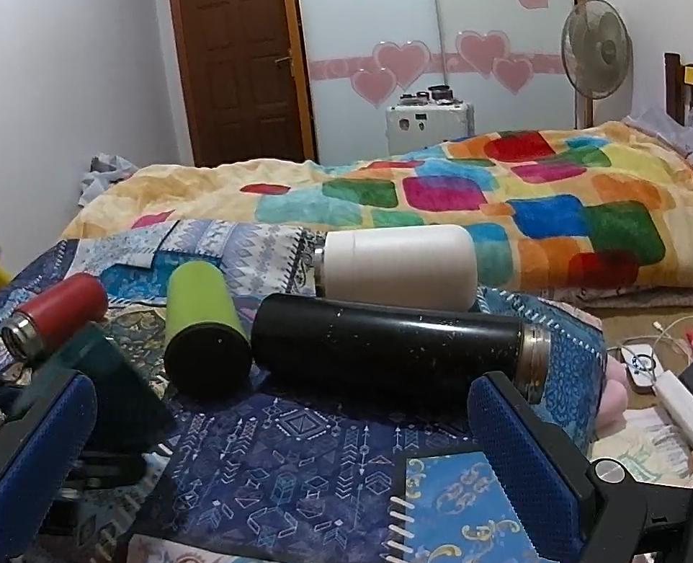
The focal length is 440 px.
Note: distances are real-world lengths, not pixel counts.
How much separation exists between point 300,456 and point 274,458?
1.6 centimetres

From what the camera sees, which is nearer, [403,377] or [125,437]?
[125,437]

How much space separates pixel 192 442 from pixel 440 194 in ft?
2.303

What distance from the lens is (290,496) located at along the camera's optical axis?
231mm

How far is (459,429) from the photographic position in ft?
0.898

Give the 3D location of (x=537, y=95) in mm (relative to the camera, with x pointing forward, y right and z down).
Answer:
(2001, 1015, -921)

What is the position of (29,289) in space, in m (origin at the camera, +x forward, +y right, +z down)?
(0.707, -0.611, 0.025)

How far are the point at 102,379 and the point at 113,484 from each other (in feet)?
0.164

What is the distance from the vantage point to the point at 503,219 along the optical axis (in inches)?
30.07

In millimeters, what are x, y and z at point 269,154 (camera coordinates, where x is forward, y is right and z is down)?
(2852, -500, -844)

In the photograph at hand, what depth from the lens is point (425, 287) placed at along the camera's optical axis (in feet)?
1.199

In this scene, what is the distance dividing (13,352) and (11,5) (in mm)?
1748

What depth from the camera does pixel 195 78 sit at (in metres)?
2.650

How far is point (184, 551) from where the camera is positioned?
0.188 m

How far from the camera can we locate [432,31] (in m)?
1.931

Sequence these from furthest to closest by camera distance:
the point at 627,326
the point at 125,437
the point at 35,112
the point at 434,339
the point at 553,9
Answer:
the point at 553,9 > the point at 35,112 > the point at 627,326 > the point at 434,339 > the point at 125,437

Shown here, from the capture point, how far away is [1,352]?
37.6cm

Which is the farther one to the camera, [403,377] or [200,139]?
[200,139]

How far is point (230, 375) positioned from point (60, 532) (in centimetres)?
19.9

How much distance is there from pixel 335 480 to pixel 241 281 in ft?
1.468

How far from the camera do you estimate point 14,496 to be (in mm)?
58

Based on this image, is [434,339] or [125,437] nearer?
[125,437]

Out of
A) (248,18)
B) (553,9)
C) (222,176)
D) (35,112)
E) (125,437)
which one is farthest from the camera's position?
(248,18)
